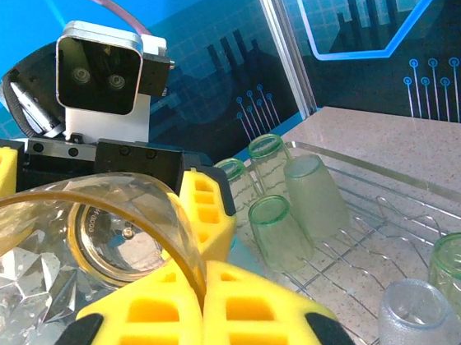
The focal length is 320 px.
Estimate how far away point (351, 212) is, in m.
0.55
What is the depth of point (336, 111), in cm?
87.5
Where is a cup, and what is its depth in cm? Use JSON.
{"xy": [317, 202], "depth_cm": 46.7}
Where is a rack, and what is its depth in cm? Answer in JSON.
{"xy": [401, 212], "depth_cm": 50.4}
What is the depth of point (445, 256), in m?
0.31
